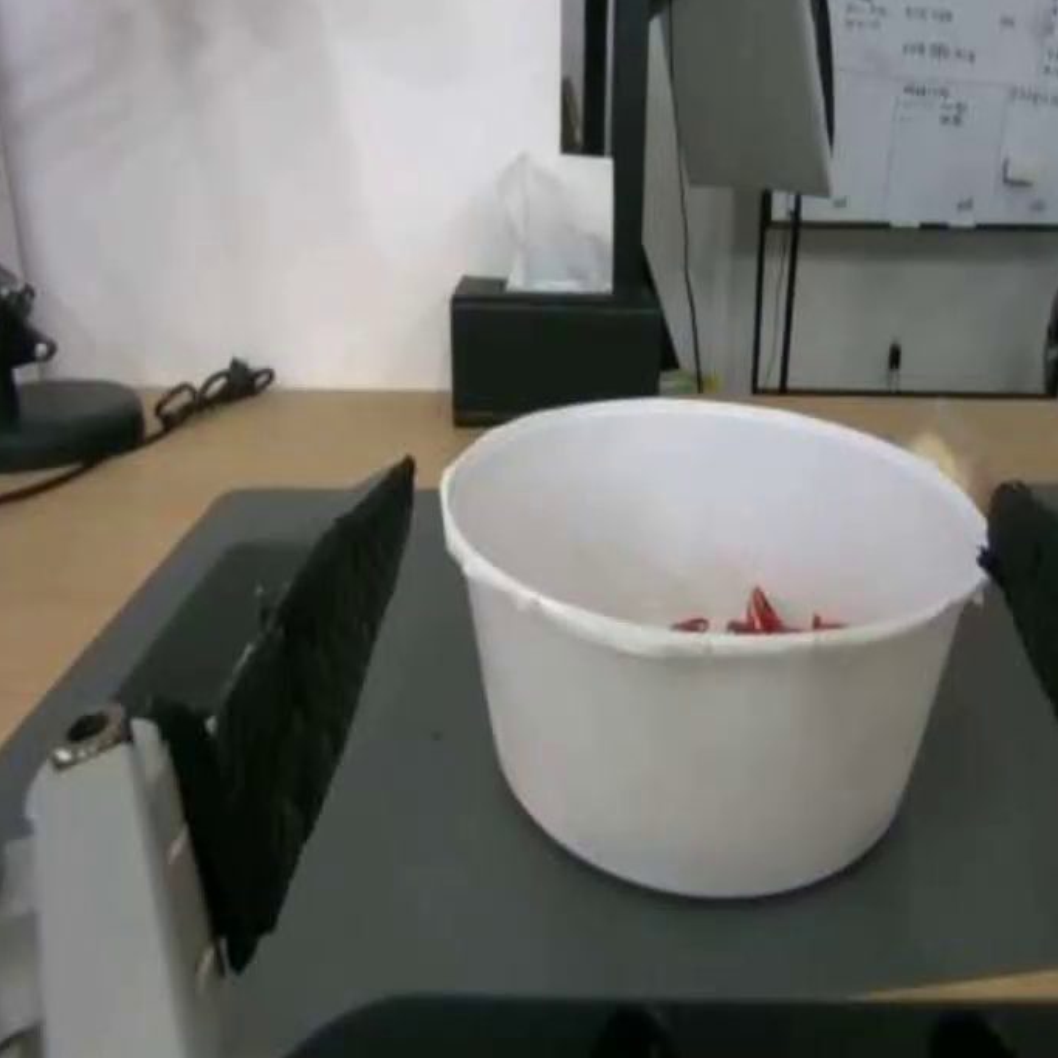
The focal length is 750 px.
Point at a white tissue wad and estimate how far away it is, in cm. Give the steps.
Pixel: (561, 197)
Edges: (510, 223), (612, 223)
Size in pixels = 612 - 510 = 102 px
Physical size ≈ 9.9 cm
Distance = focal length × physical size / size in pixels = 750 × 9.9 / 102 = 72.8 cm
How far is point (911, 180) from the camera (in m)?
2.84
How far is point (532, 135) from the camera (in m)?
0.79
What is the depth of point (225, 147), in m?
0.76
